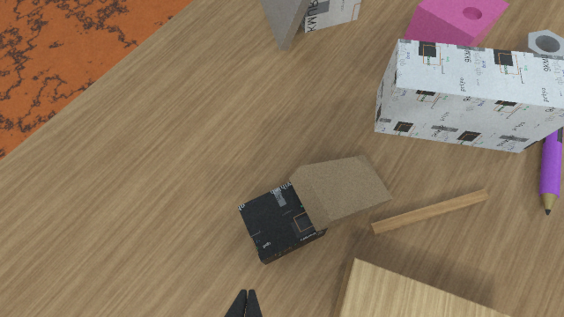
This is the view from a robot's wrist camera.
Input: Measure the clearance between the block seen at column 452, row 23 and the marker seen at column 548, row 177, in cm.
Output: 10.2 cm
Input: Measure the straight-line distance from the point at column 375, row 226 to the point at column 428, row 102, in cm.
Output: 11.6 cm
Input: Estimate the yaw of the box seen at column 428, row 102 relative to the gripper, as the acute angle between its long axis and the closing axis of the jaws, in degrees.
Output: 11 degrees
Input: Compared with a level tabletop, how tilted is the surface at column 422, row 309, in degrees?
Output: 0 degrees
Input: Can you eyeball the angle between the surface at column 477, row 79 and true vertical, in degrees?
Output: 90 degrees
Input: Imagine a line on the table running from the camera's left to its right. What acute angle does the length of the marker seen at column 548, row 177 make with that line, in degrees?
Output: 67 degrees
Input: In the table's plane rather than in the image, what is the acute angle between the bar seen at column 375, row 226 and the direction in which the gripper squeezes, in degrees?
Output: 16 degrees
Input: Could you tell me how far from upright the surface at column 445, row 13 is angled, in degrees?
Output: 89 degrees
